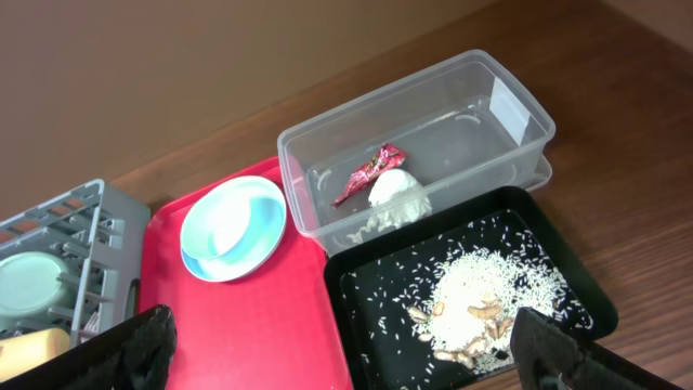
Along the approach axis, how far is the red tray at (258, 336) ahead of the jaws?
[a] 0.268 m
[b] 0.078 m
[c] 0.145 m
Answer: a
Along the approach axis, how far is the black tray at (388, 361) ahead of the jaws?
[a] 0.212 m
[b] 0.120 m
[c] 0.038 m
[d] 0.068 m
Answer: a
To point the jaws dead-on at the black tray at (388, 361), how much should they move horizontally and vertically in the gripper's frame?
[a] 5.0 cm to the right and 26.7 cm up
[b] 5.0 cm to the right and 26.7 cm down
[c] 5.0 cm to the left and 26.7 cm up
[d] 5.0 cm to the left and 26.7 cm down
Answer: b
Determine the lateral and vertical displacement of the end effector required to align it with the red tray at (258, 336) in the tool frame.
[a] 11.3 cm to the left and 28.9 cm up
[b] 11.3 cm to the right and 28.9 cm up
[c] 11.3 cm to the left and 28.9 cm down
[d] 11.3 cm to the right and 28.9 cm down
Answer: c
